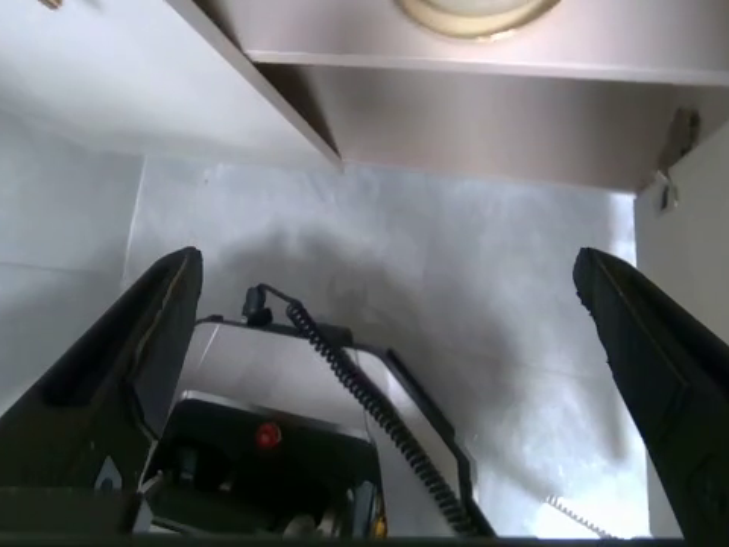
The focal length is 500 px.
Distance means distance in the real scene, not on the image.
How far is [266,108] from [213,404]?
341 millimetres

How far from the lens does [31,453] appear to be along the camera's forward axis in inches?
2.73

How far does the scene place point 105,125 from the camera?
632 mm

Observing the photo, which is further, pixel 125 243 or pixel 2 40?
pixel 125 243

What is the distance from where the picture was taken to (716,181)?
357mm

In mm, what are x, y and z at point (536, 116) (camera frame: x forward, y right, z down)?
(613, 212, -194)

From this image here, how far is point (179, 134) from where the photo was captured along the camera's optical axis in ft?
2.06

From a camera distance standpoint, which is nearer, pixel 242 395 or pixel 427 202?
pixel 242 395

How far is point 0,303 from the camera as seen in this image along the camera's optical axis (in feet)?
2.29

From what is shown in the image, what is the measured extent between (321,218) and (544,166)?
1.165ft

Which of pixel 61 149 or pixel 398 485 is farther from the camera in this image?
pixel 61 149

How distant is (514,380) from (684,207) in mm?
376

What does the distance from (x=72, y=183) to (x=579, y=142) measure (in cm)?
73.5

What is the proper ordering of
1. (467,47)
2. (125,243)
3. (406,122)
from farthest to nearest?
(125,243) > (406,122) > (467,47)

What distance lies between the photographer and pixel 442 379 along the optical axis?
0.75m

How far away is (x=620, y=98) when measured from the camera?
586mm

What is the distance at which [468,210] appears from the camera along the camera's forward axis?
75.0 centimetres

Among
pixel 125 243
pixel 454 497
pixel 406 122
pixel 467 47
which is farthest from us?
pixel 125 243

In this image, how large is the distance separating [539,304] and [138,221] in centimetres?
70.1

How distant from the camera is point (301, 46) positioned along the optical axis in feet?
1.34

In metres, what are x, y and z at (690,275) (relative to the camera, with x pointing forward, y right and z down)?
(0.404, 0.264, 0.002)

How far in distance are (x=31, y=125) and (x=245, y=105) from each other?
0.40 meters

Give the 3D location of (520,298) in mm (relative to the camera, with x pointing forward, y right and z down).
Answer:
(724, 226, 37)
